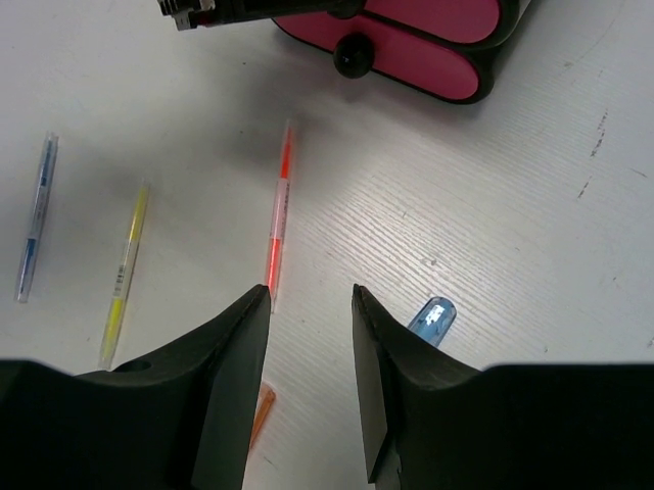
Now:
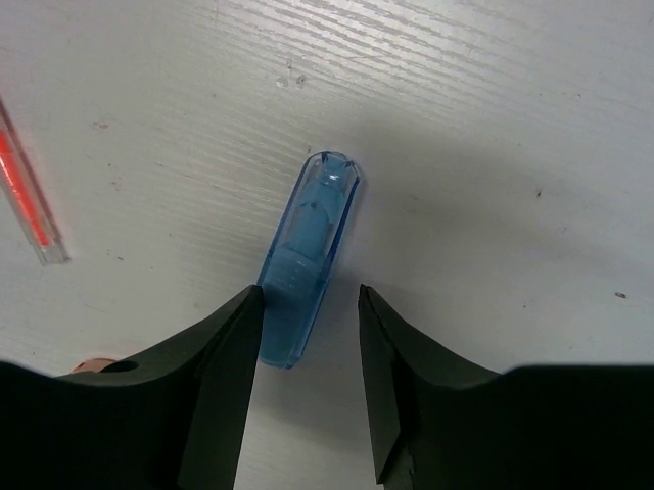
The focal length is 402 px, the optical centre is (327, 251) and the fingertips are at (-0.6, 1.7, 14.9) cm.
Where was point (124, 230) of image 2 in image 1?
[313, 306]
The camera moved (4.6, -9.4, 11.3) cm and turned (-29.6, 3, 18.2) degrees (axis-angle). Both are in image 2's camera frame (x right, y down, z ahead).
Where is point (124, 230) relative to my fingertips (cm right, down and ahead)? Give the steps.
Same point in image 1: (313, 306)
Lens distortion: small
Corrected for the turn = (313, 306) rotated by (29.6, -3, -18.2) degrees = (274, 99)
Disparity in x = 274 - 124 = 150 px
Pixels from centre = 274 - 327 = -53 px
Depth = (focal length * move right - pixels from centre * move ahead) / disparity = (402 * 4.6 - (-53) * 11.3) / 150 = (1849.2 - (-598.9)) / 150 = 2448.1 / 150 = 16.3 cm
Right of the camera = (x - centre x) * depth / focal length = (124 - 327) * 16.3 / 402 = -8.2 cm
Down from the camera = (y - centre y) * depth / focal length = (230 - 251) * 16.3 / 402 = -0.9 cm
Offset = (right, down, depth) - fingertips = (-8.2, -0.9, 16.3) - (-0.6, 1.7, 14.9) = (-7.6, -2.6, 1.4) cm
Would closing now pinch that exact spot? no
